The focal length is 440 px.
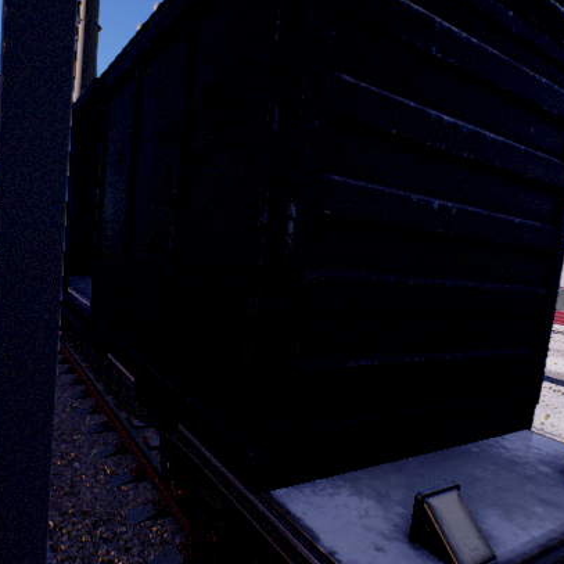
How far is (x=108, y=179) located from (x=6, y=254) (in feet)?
15.4

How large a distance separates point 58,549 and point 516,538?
152 inches

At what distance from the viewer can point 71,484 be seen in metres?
4.92

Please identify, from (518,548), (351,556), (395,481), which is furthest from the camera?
(395,481)

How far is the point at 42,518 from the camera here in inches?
51.5

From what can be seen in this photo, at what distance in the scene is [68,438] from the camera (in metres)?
5.98

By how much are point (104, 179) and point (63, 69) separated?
190 inches

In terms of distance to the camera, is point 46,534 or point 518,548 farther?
point 518,548

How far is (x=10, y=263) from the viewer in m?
1.19

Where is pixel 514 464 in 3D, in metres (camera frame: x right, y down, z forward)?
(1.67, 1.34, 3.33)

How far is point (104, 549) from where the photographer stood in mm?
3942

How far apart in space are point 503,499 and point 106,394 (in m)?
6.10

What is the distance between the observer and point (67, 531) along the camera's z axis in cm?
416

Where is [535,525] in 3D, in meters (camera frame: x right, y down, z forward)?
(1.39, 1.36, 2.53)

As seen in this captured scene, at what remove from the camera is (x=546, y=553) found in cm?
233

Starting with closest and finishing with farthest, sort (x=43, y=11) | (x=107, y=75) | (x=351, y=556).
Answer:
1. (x=43, y=11)
2. (x=351, y=556)
3. (x=107, y=75)

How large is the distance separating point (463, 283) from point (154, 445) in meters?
4.60

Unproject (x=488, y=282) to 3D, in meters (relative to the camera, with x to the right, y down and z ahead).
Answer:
(1.55, 0.01, 3.54)

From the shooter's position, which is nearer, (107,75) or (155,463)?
(155,463)

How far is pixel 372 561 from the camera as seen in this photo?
2018 millimetres

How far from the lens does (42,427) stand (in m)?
1.28

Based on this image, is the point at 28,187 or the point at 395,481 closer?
the point at 28,187

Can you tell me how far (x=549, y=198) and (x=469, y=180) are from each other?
112 centimetres
